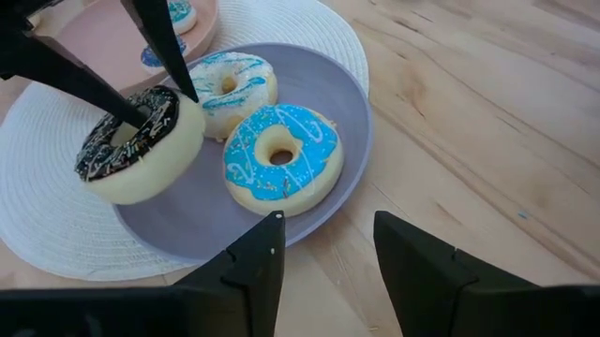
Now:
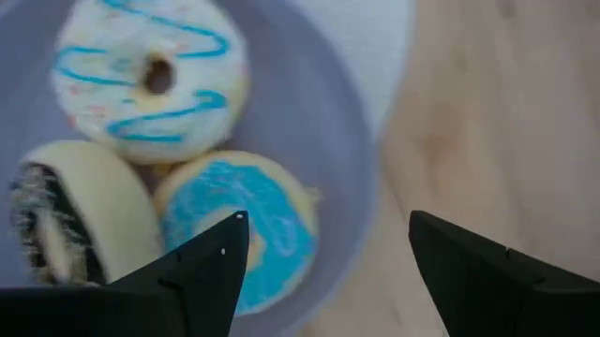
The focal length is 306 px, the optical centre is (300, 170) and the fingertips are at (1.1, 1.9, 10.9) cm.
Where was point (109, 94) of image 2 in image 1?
[203, 93]
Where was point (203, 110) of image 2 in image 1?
[253, 86]
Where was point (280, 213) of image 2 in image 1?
[308, 119]
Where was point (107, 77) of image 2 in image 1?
[203, 88]
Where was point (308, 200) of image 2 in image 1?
[327, 120]
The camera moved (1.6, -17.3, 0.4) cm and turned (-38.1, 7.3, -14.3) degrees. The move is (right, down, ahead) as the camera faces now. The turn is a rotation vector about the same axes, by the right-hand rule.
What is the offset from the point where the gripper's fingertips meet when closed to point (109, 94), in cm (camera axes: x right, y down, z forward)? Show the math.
Match in image 1: (203, 93)
Lens distortion: small
Without the rotation = (203, 93) rotated by (38.1, -7.3, 14.3) degrees = (152, -300)
Shift in y = -300 - 94 = -394 px
Pixels from centre = -300 - 170 = -470 px
Depth = (focal length * move down - pixels from centre * move ahead) / shift = (306 * (-17.3) - (-470) * 0.4) / (-394) = (-5293.8 - (-188)) / (-394) = -5105.8 / (-394) = 13.0 cm
Right of the camera ~ -8.3 cm
Down from the camera ~ -3.3 cm
From the fingertips = (right, down, depth) - fingertips = (-8.3, -3.3, 13.0) - (1.1, 1.9, 10.9) = (-9.4, -5.2, 2.1) cm
If I closed now, would that point be between the fingertips? no
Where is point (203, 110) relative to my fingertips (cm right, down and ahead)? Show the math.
Match in image 1: (253, 86)
Lens distortion: small
Without the rotation = (253, 86) rotated by (38.1, -7.3, 14.3) degrees = (242, -278)
Shift in y = -278 - 110 = -388 px
Pixels from centre = -278 - 170 = -448 px
Depth = (focal length * move down - pixels from centre * move ahead) / shift = (306 * (-17.3) - (-448) * 0.4) / (-388) = (-5293.8 - (-179.2)) / (-388) = -5114.6 / (-388) = 13.2 cm
Right of the camera = (x - centre x) * depth / focal length = (203 - 300) * 13.2 / 306 = -4.2 cm
Down from the camera = (y - centre y) * depth / focal length = (110 - 170) * 13.2 / 306 = -2.6 cm
From the fingertips = (right, down, depth) - fingertips = (-4.2, -2.6, 13.2) - (1.1, 1.9, 10.9) = (-5.3, -4.5, 2.3) cm
If I closed now, would that point be between the fingertips? no
